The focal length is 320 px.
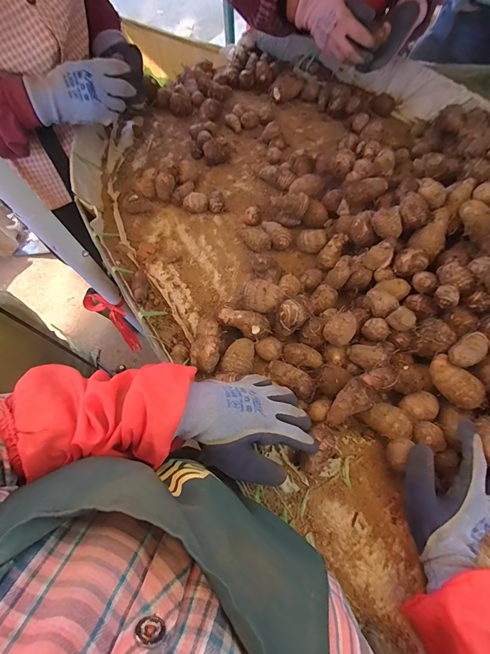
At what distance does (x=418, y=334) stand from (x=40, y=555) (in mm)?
423

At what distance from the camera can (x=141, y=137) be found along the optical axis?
70.5 centimetres

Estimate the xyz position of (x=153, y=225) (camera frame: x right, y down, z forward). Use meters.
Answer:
(-0.168, -0.185, 0.590)

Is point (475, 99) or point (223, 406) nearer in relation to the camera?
point (223, 406)

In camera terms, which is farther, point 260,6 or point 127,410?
point 260,6

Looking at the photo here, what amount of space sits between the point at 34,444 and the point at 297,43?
1.02 m

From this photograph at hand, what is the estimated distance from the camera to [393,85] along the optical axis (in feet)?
2.46

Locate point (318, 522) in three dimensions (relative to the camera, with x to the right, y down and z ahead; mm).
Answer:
(88, 233, 383)

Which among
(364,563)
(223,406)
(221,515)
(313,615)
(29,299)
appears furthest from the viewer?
(29,299)

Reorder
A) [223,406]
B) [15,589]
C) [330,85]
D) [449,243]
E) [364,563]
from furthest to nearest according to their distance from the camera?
[330,85]
[449,243]
[364,563]
[223,406]
[15,589]

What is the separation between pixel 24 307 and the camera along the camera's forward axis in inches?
33.43

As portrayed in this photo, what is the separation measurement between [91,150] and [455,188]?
2.131 ft

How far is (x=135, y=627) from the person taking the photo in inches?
6.13

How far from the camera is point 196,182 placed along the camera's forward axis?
63.9cm

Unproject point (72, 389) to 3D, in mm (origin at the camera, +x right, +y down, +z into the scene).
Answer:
(-159, 57, 297)

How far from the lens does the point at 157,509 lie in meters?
0.18

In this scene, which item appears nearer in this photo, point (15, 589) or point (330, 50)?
point (15, 589)

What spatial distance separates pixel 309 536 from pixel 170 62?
4.095ft

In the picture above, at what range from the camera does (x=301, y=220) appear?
57.3 cm

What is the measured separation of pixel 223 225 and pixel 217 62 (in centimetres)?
61.3

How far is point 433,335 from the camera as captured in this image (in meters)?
0.40

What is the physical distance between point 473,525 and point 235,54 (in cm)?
105.0

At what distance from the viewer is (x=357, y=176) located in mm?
507
